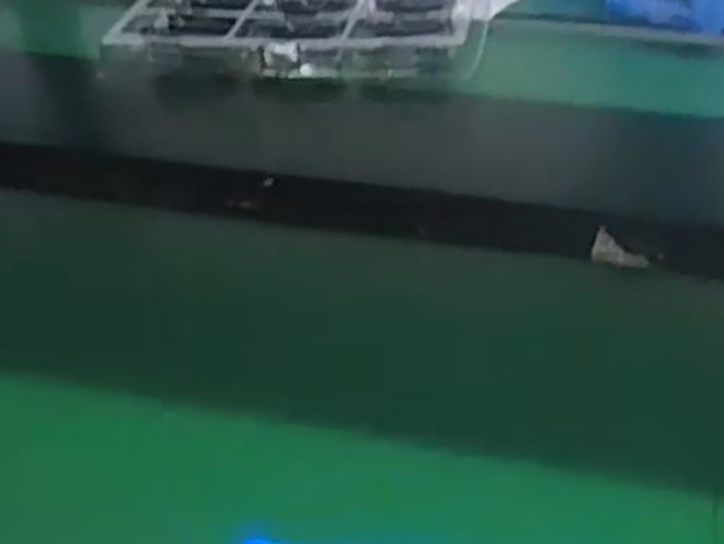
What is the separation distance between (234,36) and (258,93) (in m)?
0.05

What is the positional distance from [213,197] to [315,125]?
0.692ft

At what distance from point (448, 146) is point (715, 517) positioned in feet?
1.54

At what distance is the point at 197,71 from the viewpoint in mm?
763

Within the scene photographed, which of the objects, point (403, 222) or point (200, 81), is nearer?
point (403, 222)

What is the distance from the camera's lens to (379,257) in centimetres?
56.8

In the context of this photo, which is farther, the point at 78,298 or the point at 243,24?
the point at 78,298

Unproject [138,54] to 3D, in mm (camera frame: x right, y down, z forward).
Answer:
(-177, -175, 768)

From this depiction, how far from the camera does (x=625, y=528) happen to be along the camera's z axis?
0.38 metres

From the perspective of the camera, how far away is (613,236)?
0.52 meters

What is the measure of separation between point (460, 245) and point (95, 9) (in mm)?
655

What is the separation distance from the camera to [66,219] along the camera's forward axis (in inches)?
34.34

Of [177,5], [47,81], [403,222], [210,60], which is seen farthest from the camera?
[47,81]

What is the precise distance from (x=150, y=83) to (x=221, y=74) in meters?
0.07

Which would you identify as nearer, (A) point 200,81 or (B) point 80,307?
(A) point 200,81

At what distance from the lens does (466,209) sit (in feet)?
1.85

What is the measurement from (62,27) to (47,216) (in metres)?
0.27

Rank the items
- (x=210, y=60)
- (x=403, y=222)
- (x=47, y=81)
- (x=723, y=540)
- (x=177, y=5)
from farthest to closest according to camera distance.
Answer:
1. (x=47, y=81)
2. (x=177, y=5)
3. (x=210, y=60)
4. (x=403, y=222)
5. (x=723, y=540)

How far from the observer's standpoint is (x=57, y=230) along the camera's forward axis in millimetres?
866

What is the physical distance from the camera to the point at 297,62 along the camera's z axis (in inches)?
29.21

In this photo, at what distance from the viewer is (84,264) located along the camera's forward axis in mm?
882

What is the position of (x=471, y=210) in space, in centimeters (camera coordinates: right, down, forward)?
(6.8, -3.8, 56.3)

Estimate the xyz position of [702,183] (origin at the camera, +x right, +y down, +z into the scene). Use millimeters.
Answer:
(303, -79, 788)
